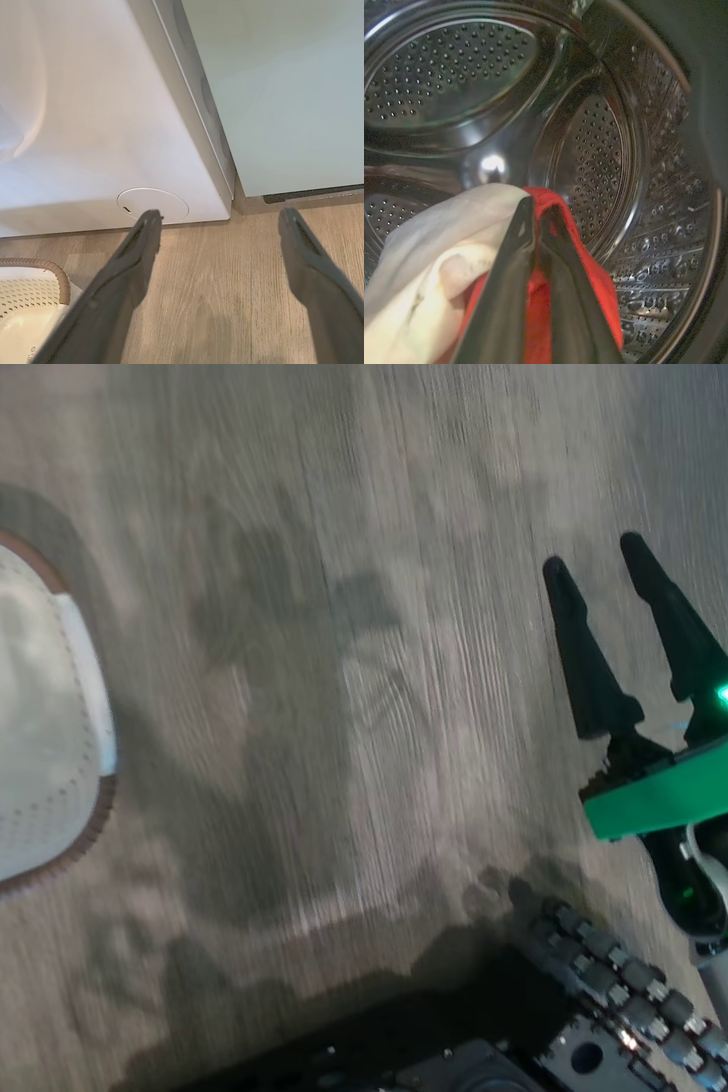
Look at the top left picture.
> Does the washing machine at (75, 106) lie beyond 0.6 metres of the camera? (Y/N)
N.
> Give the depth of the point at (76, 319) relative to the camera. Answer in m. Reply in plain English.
Looks like 0.065 metres.
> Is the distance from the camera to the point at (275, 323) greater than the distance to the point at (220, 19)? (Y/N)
Y.
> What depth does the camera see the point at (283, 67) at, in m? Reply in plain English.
Maybe 0.243 metres.
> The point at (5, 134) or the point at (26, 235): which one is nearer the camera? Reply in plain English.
The point at (5, 134) is in front.
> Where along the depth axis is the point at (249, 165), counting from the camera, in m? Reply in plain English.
Depth: 0.360 metres.
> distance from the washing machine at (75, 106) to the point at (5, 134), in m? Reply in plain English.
~0.141 metres
